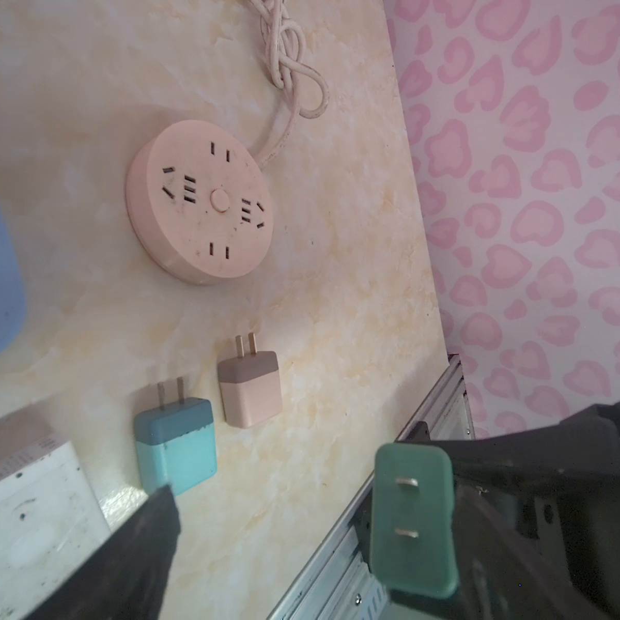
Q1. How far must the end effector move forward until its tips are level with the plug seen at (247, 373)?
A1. around 14.2 centimeters

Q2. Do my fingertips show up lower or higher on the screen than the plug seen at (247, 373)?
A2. lower

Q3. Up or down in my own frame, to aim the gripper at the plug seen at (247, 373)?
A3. down

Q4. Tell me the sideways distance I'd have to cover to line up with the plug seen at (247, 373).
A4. left by 4.3 centimeters

